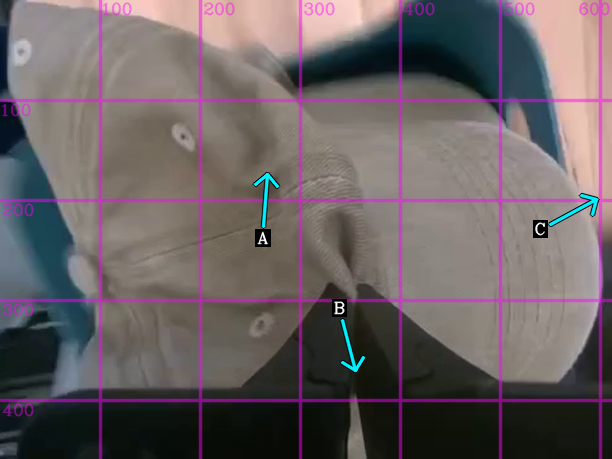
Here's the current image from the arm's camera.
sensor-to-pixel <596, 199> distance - 30.0 centimetres.
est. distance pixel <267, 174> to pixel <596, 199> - 28.6 centimetres.
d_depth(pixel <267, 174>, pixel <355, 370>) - 3.7 centimetres.
